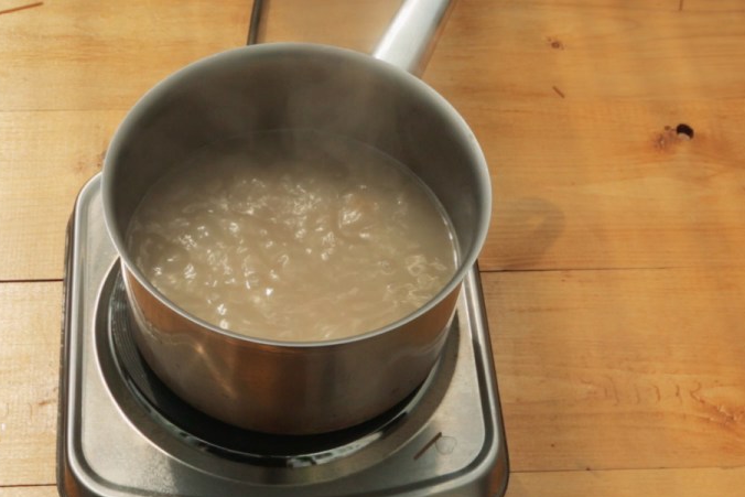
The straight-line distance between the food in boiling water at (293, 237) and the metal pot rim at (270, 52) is 8.9 centimeters.
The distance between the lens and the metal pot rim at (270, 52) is 74.4 centimeters.
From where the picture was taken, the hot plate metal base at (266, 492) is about 72.9 centimeters away.
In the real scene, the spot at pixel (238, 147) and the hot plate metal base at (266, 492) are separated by 18.1 centimeters, point to point.
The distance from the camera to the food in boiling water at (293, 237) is 76.8 centimeters.
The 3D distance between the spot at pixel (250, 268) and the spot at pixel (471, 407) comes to 12.3 centimeters.
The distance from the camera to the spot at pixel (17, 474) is 77.9 centimeters.
